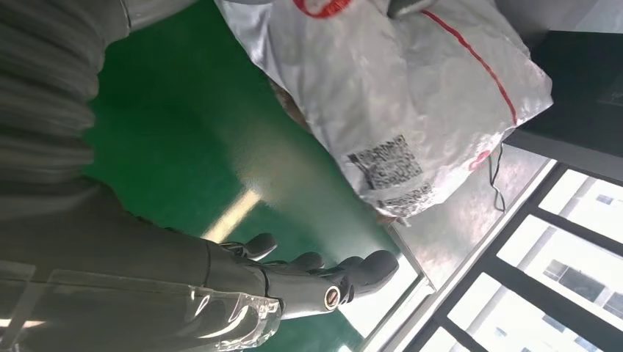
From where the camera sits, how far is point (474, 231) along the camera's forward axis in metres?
0.617

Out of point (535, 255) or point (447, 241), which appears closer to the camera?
point (447, 241)

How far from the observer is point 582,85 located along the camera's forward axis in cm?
33.2

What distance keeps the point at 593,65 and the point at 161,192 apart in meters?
0.464

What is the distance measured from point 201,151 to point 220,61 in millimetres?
83

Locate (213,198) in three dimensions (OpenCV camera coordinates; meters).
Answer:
(-0.099, 0.018, 0.321)

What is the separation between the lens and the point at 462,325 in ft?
9.205

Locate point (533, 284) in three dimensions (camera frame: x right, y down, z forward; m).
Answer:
(1.912, 0.895, 2.689)

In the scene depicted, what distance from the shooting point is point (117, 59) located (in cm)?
23.1

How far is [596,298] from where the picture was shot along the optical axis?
251.8cm

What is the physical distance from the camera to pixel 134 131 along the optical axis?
257 millimetres

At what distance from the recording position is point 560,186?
3.109 meters

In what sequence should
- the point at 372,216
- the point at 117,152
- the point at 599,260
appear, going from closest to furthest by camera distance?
the point at 117,152, the point at 372,216, the point at 599,260

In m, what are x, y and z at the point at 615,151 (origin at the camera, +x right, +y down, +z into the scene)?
(0.276, -0.026, 0.284)

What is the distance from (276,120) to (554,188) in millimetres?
3737

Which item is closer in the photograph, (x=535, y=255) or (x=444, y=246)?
(x=444, y=246)

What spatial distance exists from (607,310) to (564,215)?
0.850m

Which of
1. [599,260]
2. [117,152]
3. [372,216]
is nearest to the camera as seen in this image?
[117,152]

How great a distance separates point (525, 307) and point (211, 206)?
320.1 cm

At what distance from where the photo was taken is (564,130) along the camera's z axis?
0.316 m

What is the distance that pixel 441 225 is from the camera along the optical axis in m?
0.530

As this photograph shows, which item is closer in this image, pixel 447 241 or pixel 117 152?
pixel 117 152

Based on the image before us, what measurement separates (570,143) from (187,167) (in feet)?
1.215
